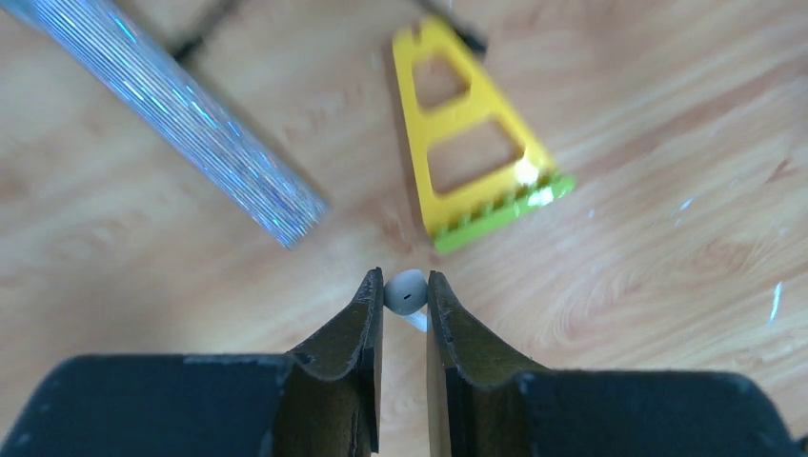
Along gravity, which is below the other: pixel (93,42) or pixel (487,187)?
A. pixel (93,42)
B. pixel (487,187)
B. pixel (487,187)
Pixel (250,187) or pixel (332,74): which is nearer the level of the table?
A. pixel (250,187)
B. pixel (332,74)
B. pixel (332,74)
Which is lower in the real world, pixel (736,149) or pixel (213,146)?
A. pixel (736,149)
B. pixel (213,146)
A. pixel (736,149)
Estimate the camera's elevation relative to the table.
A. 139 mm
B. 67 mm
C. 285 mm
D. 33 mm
C. 285 mm
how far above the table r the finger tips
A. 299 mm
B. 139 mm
B. 139 mm
